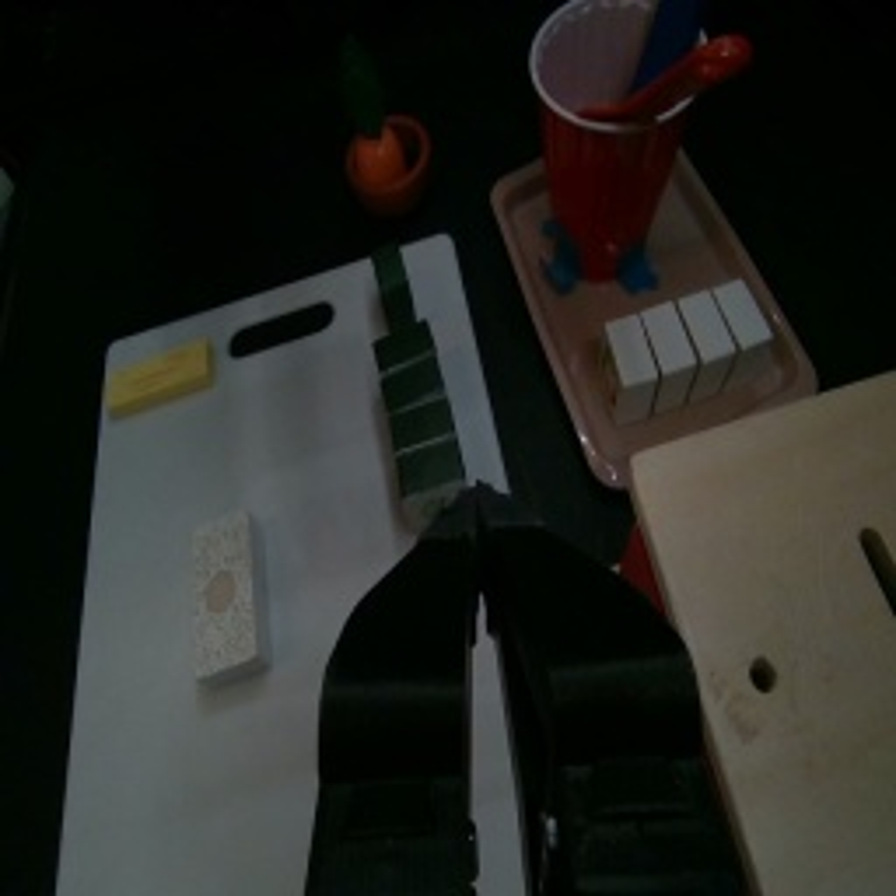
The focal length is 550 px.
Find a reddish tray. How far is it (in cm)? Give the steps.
Pixel: (691, 246)
Endpoints: (544, 342), (738, 245)
Size in the image = sqrt((738 - 544)^2 + (342 - 245)^2) = 217 px
True size: about 14.9 cm
Distance = focal length * true size / size in the image = 550 * 14.9 / 217 = 37.8 cm
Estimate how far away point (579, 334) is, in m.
0.384
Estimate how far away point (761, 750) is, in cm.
18.3
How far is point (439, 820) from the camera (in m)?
0.068
